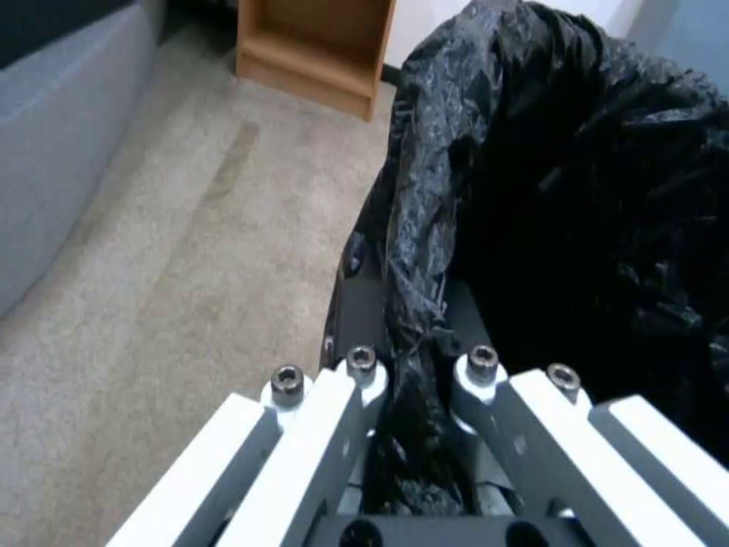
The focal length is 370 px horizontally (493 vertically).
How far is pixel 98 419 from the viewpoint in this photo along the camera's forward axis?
401 millimetres

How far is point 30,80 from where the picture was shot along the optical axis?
43.1 cm

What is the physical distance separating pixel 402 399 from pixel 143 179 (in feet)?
2.349

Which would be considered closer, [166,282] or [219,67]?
[166,282]

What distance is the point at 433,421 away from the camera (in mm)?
89

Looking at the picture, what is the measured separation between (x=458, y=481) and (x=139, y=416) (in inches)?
17.19

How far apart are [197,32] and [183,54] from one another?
0.524 feet

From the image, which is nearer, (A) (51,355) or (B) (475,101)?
(B) (475,101)

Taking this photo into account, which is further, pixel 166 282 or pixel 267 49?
pixel 267 49

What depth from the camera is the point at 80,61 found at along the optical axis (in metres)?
0.507

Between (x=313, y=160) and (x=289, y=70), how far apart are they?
0.956ft

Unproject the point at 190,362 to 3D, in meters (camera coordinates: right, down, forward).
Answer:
(-0.226, 0.088, 0.473)

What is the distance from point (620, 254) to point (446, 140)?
142 millimetres

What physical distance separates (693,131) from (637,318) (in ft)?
0.252

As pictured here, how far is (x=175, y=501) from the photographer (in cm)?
6.2

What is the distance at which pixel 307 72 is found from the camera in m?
1.035

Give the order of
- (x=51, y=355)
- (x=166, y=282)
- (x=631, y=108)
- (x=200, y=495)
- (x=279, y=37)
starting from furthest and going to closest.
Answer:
(x=279, y=37) > (x=166, y=282) > (x=51, y=355) > (x=631, y=108) > (x=200, y=495)

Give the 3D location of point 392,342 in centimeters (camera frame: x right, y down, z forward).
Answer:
(0.7, 1.4, 9.8)

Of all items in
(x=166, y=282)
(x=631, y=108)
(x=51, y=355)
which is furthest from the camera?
(x=166, y=282)

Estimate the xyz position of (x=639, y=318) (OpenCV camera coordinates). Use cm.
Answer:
(15.1, 2.0, 20.6)

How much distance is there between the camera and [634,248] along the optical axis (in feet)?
0.649

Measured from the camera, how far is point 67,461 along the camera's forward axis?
369 millimetres

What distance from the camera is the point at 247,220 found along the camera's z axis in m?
0.676
